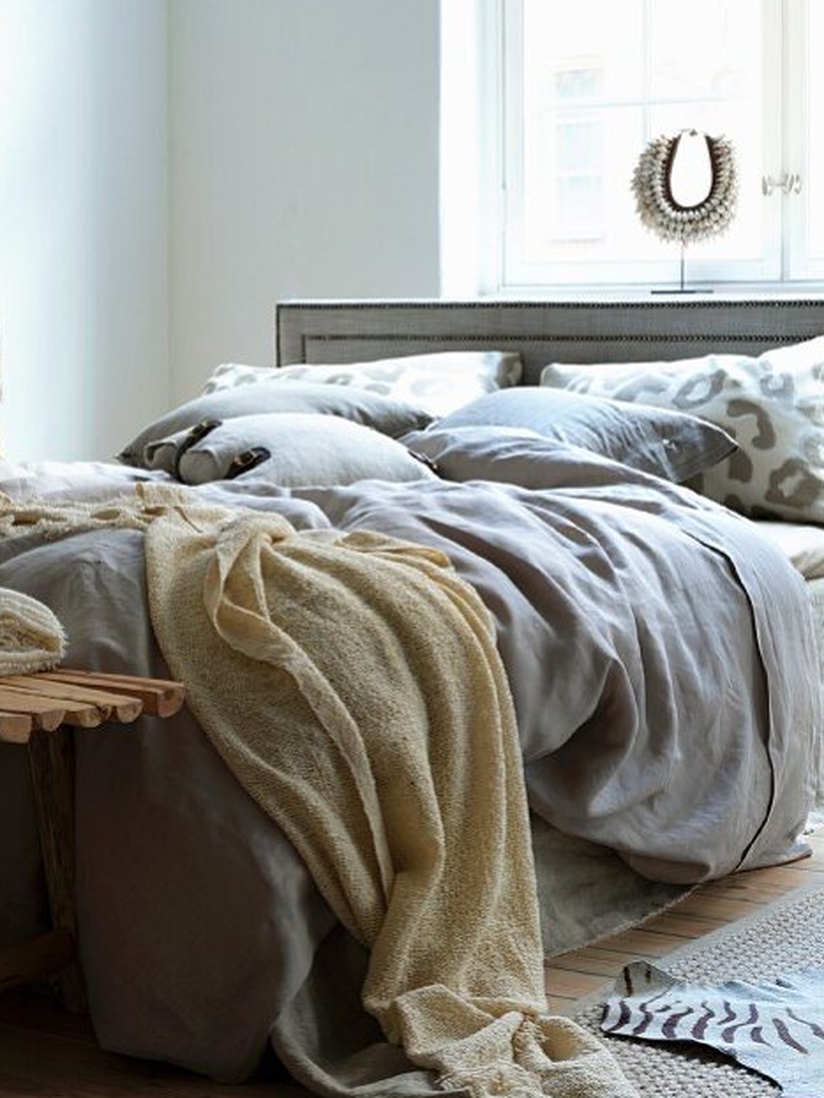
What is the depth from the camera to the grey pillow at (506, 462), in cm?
349.2
